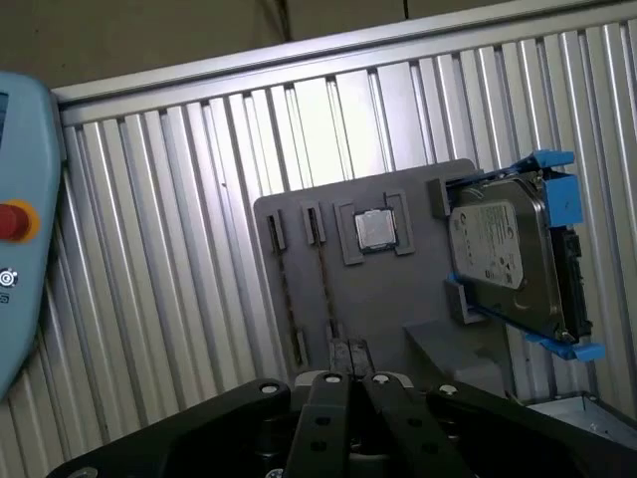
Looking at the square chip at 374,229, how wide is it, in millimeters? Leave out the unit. 34
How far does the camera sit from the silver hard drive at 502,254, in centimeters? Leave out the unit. 26.7
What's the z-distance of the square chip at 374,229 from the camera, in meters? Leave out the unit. 0.350
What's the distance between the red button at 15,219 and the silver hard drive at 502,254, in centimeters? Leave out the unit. 37.6
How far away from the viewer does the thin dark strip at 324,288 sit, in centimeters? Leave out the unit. 36.2
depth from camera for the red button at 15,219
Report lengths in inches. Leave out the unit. 12.4
